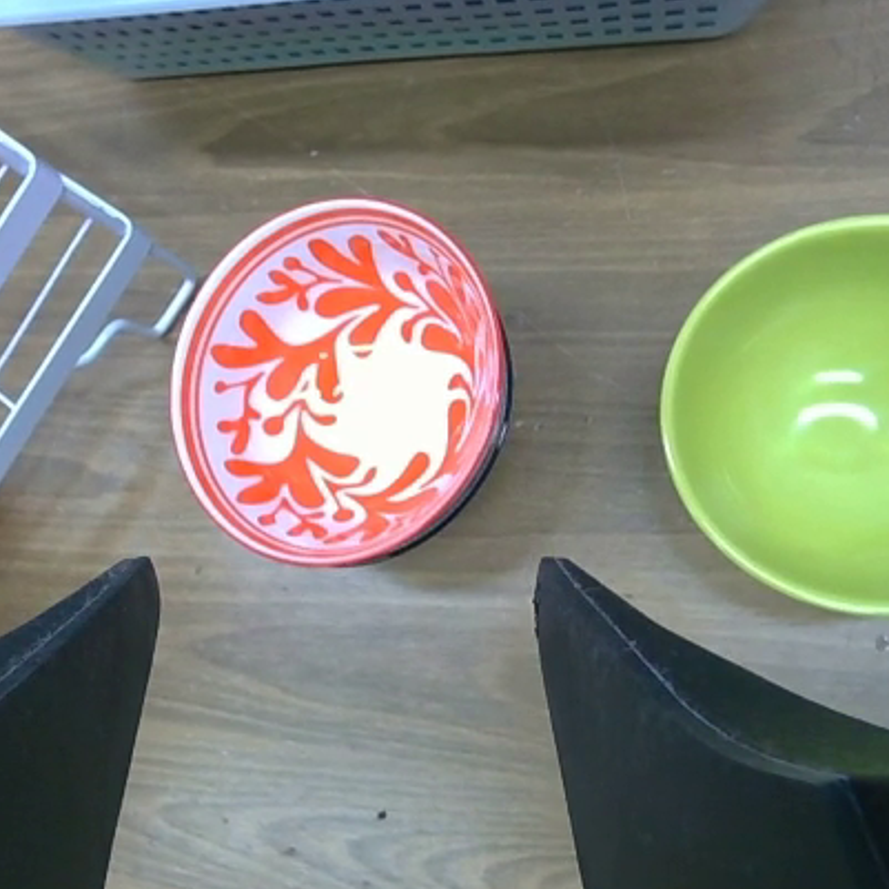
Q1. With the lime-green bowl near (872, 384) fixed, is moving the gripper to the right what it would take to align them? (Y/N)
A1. Y

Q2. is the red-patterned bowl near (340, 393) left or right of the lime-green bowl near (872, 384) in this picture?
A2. left

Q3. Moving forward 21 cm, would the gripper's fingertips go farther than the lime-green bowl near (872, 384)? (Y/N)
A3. Y

